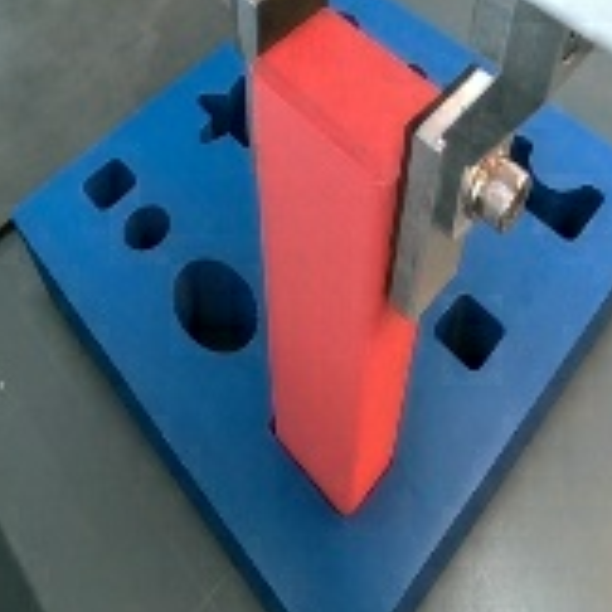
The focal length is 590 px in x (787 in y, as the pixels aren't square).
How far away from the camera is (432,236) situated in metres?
0.12

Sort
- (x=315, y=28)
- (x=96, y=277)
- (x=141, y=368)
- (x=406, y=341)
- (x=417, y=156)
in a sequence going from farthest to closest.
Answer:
1. (x=96, y=277)
2. (x=141, y=368)
3. (x=406, y=341)
4. (x=315, y=28)
5. (x=417, y=156)

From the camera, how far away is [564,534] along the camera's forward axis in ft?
0.84

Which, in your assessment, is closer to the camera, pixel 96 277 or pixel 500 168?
pixel 500 168

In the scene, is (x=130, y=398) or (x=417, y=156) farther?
(x=130, y=398)

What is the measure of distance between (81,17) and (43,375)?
18.1 centimetres

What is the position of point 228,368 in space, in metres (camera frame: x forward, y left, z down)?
(0.253, 0.033, 0.020)

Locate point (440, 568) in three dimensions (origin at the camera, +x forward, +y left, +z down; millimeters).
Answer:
(240, -55, 81)

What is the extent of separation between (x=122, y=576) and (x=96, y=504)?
0.102 ft

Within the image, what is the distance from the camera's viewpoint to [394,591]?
20.4 cm

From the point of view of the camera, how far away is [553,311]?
259mm

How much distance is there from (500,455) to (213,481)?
113mm

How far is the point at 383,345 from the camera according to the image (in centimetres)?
15.9

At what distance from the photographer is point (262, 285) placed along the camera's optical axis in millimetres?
273

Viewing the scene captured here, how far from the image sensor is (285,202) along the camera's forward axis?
0.485 feet

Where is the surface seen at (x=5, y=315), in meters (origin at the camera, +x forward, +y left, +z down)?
(0.333, 0.169, 0.004)

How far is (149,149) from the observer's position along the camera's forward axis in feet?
1.05

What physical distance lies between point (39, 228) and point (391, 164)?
230 mm

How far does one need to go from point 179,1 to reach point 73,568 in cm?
29.4

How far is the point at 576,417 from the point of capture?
283 mm

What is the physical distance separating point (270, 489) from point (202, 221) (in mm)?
114

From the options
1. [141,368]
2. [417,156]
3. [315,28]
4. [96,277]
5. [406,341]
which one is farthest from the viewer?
[96,277]

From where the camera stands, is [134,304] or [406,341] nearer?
[406,341]
